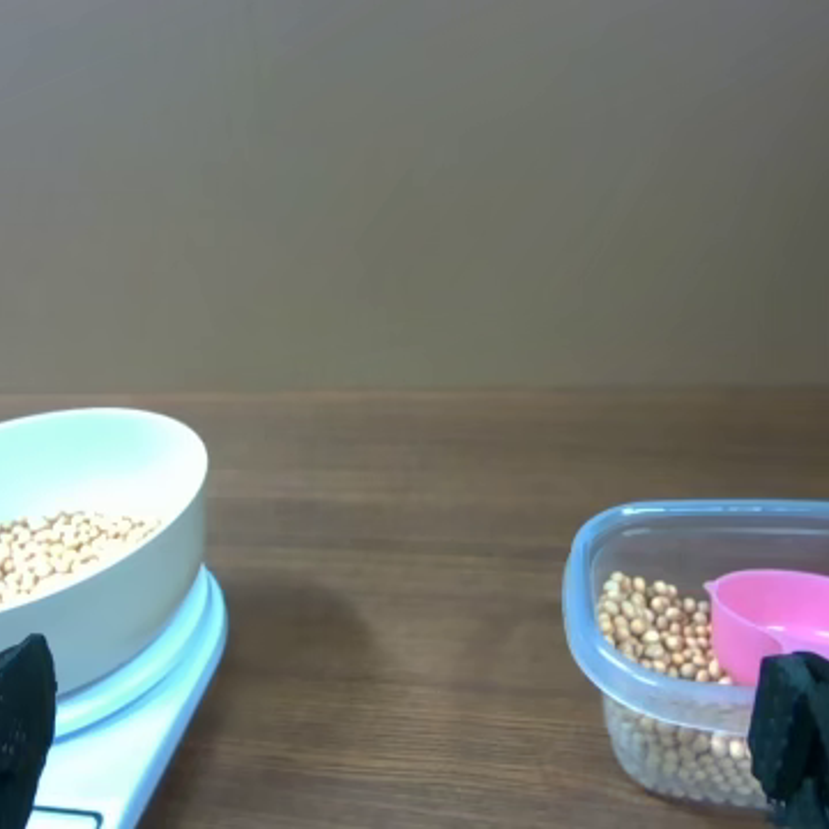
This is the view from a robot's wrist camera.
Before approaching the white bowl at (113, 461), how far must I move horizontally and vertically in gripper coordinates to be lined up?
16.2 cm to the left, then 11.6 cm down
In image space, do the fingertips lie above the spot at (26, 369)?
no
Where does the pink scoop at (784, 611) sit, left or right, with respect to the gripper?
right
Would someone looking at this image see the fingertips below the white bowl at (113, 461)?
yes
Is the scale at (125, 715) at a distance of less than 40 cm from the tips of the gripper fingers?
yes
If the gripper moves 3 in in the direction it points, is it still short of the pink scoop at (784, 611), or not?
yes
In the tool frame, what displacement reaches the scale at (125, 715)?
12.0 cm to the left, then 16.8 cm down, then 15.3 cm forward
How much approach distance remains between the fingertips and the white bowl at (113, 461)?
approx. 27.6 cm
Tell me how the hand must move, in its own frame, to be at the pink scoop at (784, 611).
15.1 cm to the right, then 13.1 cm down, then 17.5 cm forward
